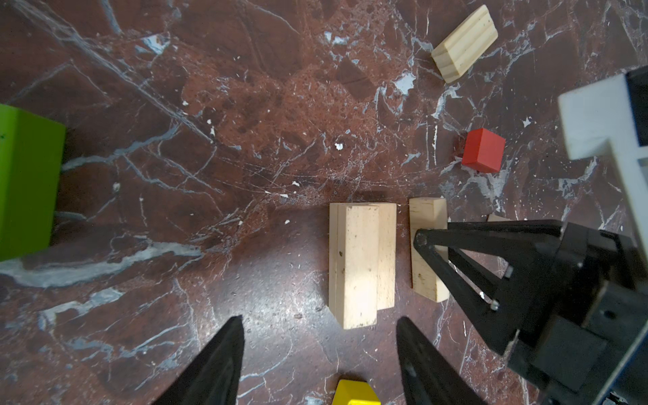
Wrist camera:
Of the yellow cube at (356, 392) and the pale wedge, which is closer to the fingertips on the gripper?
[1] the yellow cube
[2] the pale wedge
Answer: 1
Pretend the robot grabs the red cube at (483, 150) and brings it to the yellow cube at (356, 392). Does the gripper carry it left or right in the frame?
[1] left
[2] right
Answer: 1
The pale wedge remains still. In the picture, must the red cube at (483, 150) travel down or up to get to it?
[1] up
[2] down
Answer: 1
